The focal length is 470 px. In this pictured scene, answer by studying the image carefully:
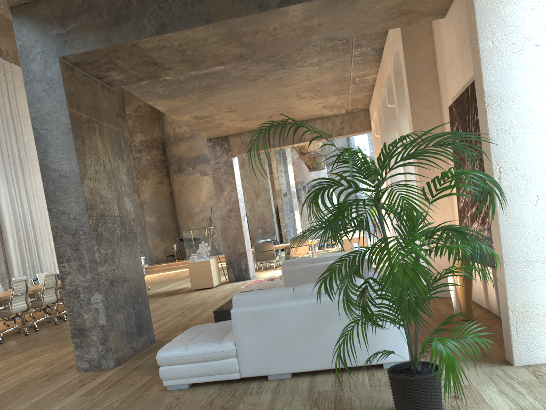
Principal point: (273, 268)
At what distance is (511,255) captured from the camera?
324cm

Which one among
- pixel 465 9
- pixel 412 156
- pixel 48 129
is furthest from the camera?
pixel 48 129

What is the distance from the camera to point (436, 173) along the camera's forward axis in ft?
19.8

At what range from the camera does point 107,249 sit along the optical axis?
205 inches

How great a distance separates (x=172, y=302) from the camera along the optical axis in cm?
1006

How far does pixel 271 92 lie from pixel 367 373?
692 centimetres

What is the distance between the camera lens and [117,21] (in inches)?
183

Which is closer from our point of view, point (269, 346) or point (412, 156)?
point (412, 156)

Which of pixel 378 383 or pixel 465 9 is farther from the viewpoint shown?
pixel 465 9

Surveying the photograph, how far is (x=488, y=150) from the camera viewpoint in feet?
10.6

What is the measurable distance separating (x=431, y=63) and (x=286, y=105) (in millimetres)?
4759

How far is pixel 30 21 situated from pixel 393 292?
15.7 ft

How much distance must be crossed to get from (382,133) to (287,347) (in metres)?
7.44

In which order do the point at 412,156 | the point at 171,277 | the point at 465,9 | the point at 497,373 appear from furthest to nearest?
1. the point at 171,277
2. the point at 465,9
3. the point at 497,373
4. the point at 412,156

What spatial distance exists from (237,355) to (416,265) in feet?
6.68

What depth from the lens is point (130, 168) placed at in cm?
2635

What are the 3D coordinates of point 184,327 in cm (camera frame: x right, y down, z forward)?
(-130, 86, 686)

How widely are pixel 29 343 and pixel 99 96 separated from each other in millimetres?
4274

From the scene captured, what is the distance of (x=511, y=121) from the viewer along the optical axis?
3.16 m

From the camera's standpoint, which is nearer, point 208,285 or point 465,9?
point 465,9

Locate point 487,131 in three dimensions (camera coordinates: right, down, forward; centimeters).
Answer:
(146, -94, 320)

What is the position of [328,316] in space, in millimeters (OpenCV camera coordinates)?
(434, 380, 3684)

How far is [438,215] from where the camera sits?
6075 millimetres
